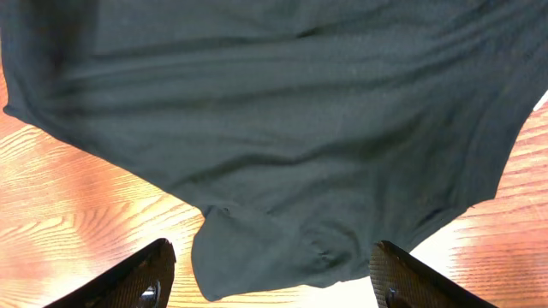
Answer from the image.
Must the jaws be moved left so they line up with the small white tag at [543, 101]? no
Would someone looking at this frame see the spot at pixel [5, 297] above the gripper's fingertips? no
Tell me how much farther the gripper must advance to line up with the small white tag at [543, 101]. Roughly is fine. 0.12m
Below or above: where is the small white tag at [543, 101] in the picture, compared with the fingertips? above
